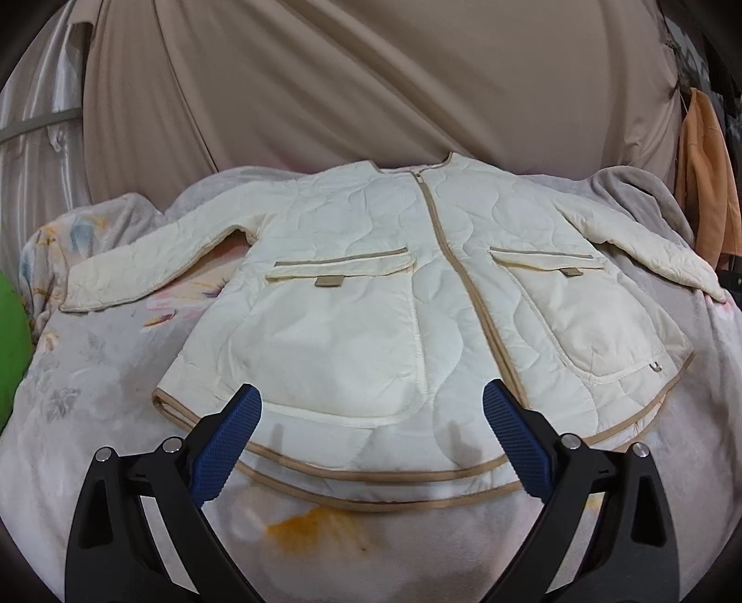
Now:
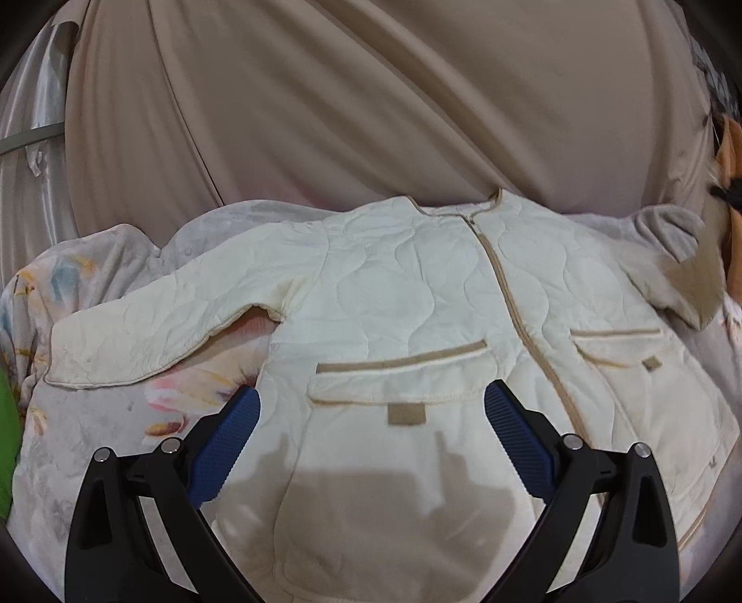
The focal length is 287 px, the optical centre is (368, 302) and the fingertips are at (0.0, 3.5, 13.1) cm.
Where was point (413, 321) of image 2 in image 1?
[352, 236]
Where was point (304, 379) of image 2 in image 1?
[264, 269]
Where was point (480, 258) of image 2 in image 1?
[417, 198]
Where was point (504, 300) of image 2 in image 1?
[432, 225]
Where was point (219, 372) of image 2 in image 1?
[206, 282]
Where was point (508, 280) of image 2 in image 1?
[438, 212]
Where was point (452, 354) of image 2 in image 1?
[378, 255]
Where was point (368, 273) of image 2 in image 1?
[324, 209]
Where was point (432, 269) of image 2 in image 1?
[374, 205]
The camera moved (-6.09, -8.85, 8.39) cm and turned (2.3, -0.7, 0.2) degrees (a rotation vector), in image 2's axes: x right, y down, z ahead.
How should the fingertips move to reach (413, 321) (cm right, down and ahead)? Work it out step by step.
Match in image 1: (352, 236)
Lens distortion: small
With the camera's turn undone = (352, 236) rotated by (-2.3, 0.7, -0.2) degrees = (355, 248)
Disparity in y = 248 - 321 = -73 px
Pixels from centre = 248 - 302 = -54 px
Depth = (focal length × move down - pixels from centre × move ahead) / disparity = (287 × (-8.85) - (-54) × 8.39) / (-73) = (-2539.95 - (-453.06)) / (-73) = -2086.89 / (-73) = 28.6 cm
Right of the camera = (x - centre x) × depth / focal length = (413 - 368) × 28.6 / 287 = 4.5 cm
Down from the camera = (y - centre y) × depth / focal length = (321 - 302) × 28.6 / 287 = 1.9 cm
From the fingertips = (right, down, depth) - fingertips = (4.5, 1.9, 28.6) - (0.0, 3.5, 13.1) = (4.5, -1.6, 15.5) cm
Is that point where the fingertips would close? no
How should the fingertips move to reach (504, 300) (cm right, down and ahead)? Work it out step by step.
Match in image 1: (432, 225)
Lens distortion: too large to triangulate
Estimated depth ≈ 29.0 cm
Right of the camera ≈ 15.0 cm
Down from the camera ≈ -0.2 cm
From the fingertips = (right, down, depth) - fingertips = (15.0, -0.2, 29.0) - (0.0, 3.5, 13.1) = (15.0, -3.7, 15.9) cm
Is that point where the fingertips would close? no
